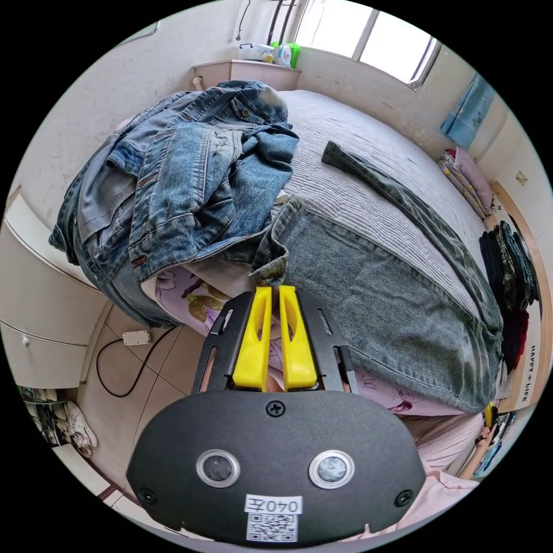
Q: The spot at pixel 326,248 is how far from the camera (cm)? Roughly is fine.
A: 22 centimetres
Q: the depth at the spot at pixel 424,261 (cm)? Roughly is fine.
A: 26 centimetres
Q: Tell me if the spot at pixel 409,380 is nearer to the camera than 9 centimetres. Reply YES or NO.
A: NO
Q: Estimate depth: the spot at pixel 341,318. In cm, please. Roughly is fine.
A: 19 centimetres
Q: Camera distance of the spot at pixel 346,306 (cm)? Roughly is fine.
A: 20 centimetres
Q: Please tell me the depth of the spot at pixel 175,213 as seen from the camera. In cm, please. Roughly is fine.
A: 13 centimetres
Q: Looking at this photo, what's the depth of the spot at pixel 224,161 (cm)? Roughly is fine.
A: 16 centimetres
